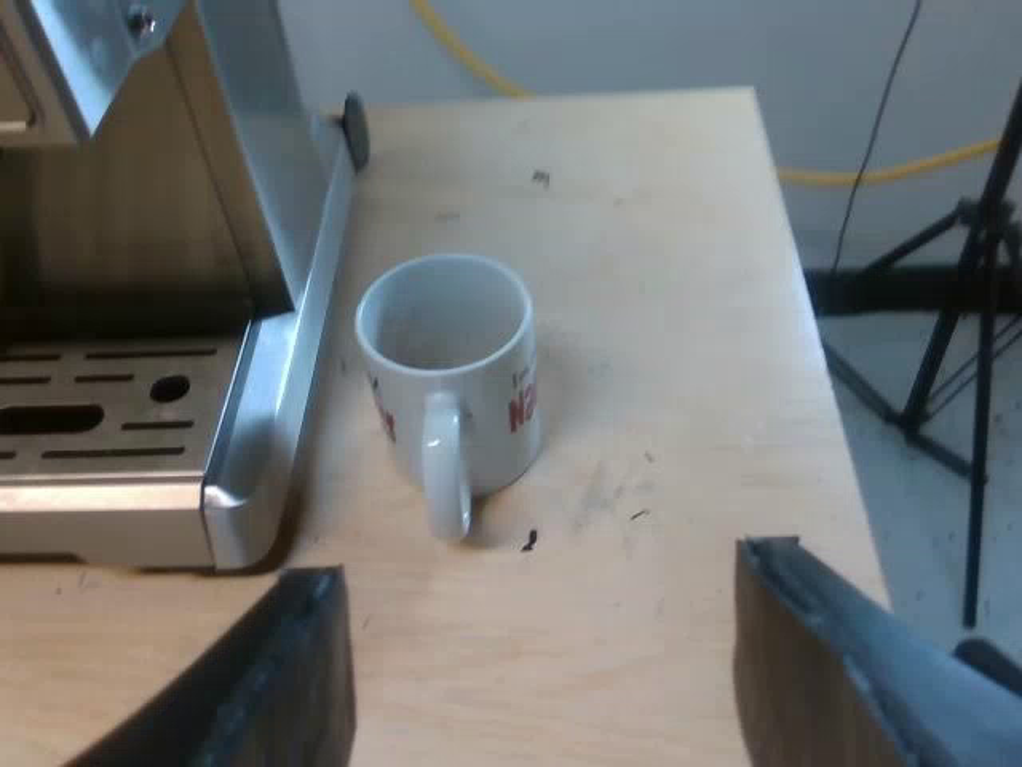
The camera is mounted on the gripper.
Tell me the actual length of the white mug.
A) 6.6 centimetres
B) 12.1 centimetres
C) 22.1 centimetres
B) 12.1 centimetres
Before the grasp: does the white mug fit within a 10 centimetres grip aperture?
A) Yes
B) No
A) Yes
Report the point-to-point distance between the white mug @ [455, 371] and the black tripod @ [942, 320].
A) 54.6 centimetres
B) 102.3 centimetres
B) 102.3 centimetres
